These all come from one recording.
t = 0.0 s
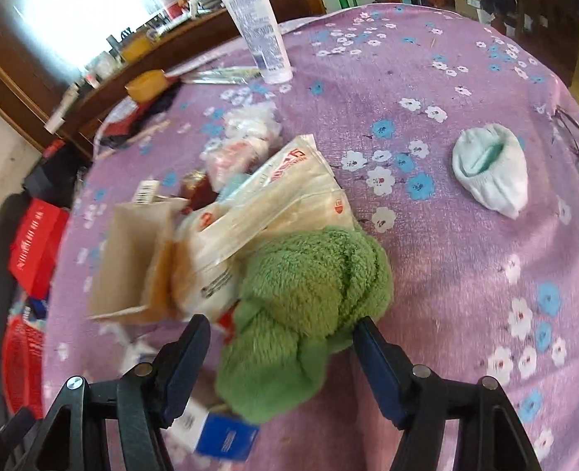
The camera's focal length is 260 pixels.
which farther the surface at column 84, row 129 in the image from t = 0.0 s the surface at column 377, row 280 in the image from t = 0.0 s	The surface at column 84, row 129 in the image from t = 0.0 s
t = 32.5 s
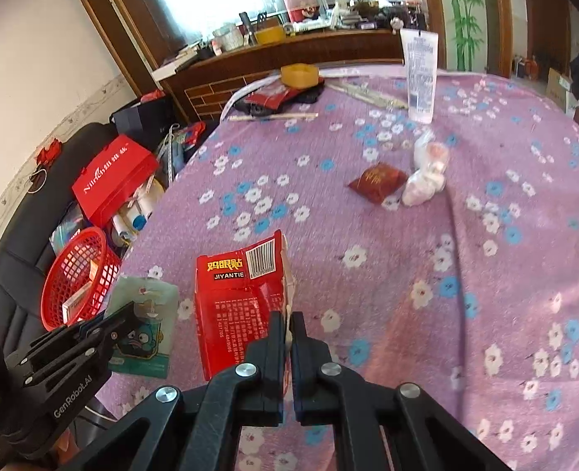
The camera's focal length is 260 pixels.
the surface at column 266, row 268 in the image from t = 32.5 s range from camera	5.5 inches
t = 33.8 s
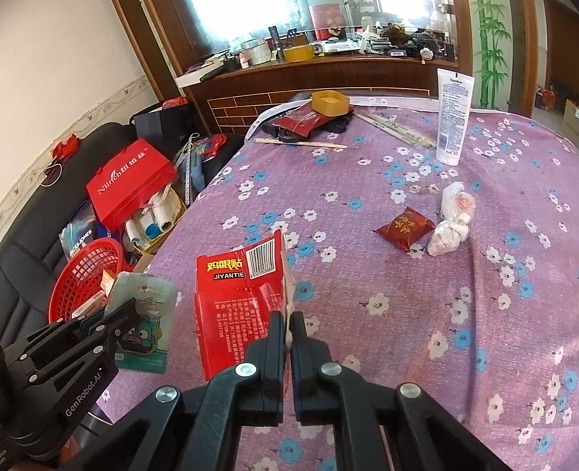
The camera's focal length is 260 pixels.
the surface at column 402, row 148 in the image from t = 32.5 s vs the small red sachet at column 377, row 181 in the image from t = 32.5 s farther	The surface at column 402, row 148 in the image from t = 32.5 s
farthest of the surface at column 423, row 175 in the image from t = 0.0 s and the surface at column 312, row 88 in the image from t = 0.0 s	The surface at column 312, row 88 in the image from t = 0.0 s
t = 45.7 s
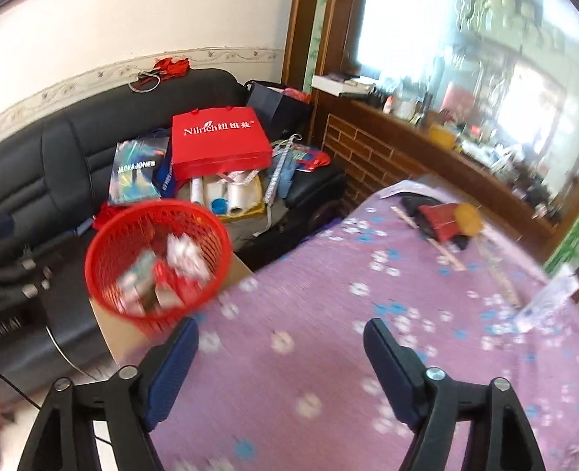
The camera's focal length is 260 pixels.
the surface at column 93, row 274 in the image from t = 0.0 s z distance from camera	9.7 inches
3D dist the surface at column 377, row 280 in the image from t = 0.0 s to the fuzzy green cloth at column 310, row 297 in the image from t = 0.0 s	1.2 inches
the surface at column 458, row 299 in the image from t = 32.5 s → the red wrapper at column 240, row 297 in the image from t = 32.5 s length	7.5 inches
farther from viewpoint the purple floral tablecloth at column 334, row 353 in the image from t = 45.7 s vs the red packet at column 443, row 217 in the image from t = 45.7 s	The red packet
